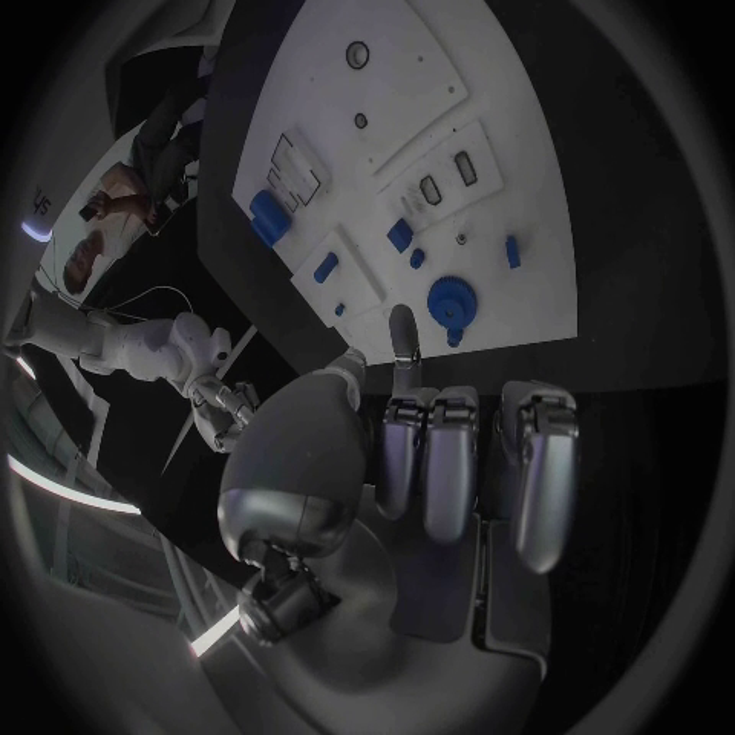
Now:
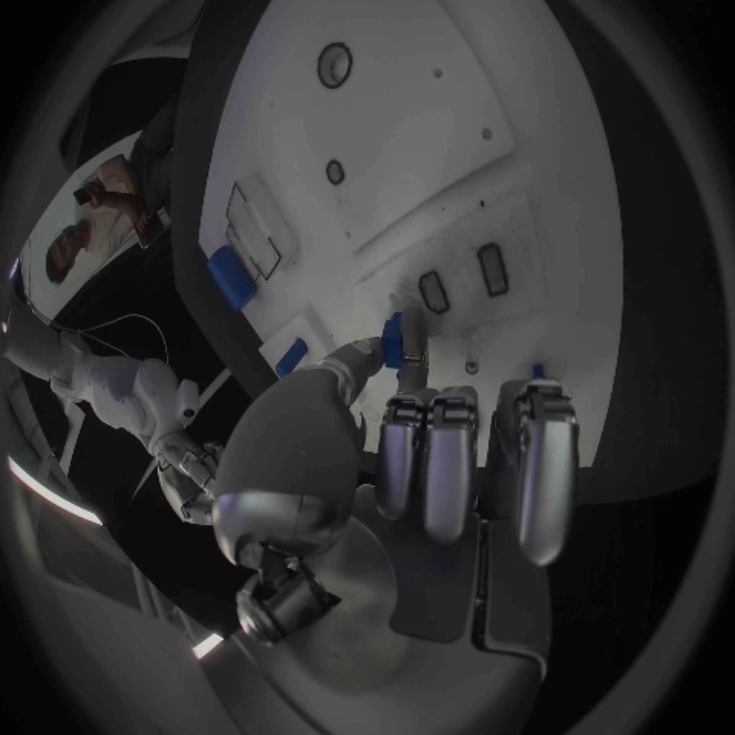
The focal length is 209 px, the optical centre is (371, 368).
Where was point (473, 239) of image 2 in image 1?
[451, 151]
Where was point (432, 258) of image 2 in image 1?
[427, 167]
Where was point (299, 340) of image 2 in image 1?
[330, 254]
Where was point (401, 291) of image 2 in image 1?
[409, 193]
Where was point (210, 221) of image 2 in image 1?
[247, 174]
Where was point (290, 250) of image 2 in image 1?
[325, 179]
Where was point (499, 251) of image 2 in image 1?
[467, 156]
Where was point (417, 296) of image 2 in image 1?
[419, 195]
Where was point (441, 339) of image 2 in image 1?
[438, 222]
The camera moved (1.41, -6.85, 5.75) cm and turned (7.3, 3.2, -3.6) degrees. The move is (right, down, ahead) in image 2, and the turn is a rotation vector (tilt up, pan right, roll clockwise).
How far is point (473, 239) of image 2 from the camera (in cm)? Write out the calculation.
Same point in image 1: (451, 151)
Lens distortion: too large to triangulate
Estimated depth ≈ 9.1 cm
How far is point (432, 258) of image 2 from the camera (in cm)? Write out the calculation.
Same point in image 1: (427, 167)
Lens distortion: too large to triangulate
Estimated depth ≈ 10.7 cm
